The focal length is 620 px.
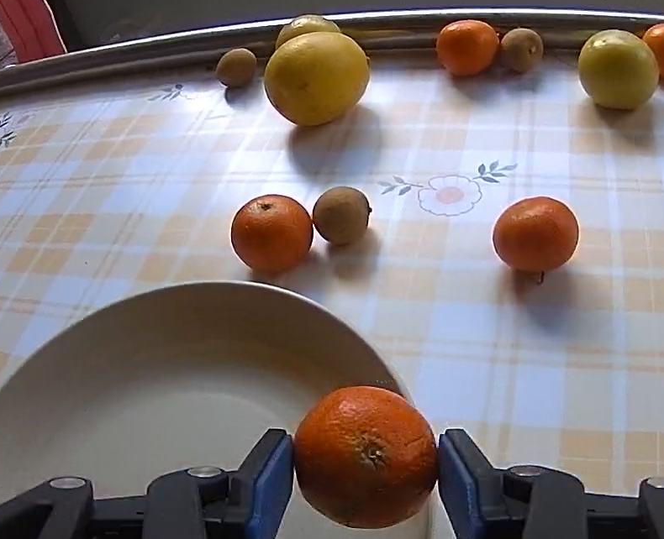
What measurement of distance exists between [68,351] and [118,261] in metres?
0.08

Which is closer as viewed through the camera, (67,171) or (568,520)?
(568,520)

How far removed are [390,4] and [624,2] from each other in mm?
555

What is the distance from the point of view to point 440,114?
356 mm

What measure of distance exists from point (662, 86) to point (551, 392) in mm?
227

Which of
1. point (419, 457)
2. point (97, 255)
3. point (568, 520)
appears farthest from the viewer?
point (97, 255)

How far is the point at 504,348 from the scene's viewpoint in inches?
9.48

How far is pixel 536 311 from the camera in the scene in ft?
0.82

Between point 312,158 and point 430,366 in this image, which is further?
point 312,158

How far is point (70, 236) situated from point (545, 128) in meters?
0.28

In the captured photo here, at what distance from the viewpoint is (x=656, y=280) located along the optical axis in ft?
0.80

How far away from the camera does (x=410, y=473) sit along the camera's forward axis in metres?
0.13

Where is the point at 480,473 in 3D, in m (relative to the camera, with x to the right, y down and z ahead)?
(0.026, 0.036, 0.105)

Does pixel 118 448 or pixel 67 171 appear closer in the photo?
pixel 118 448

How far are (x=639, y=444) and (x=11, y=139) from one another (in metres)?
0.50

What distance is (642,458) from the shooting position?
0.640 feet

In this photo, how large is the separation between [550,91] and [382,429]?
0.933ft

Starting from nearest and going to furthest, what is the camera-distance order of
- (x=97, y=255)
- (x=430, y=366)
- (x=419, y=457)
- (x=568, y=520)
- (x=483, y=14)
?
1. (x=568, y=520)
2. (x=419, y=457)
3. (x=430, y=366)
4. (x=97, y=255)
5. (x=483, y=14)

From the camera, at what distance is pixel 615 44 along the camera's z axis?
0.30 m

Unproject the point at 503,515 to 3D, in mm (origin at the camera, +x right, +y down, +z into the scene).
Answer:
(27, 39, 91)

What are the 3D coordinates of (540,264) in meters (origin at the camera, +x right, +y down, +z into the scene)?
(0.085, -0.003, 0.247)

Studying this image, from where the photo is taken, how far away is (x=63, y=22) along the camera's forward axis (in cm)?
157.7

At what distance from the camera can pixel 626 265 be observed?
25.3 centimetres
